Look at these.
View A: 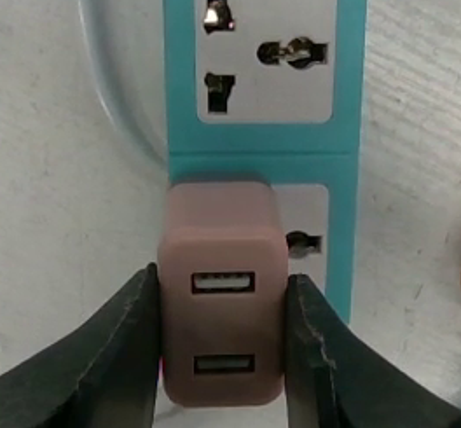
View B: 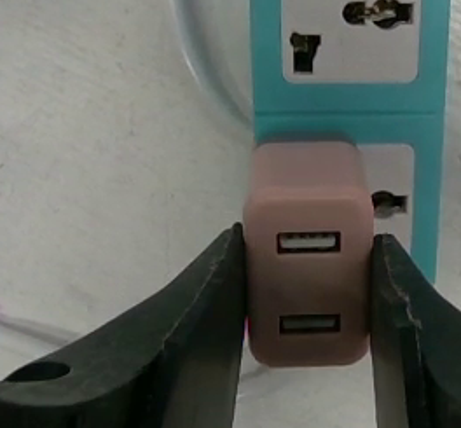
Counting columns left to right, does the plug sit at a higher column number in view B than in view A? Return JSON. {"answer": "yes"}
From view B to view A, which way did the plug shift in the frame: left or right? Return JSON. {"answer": "left"}
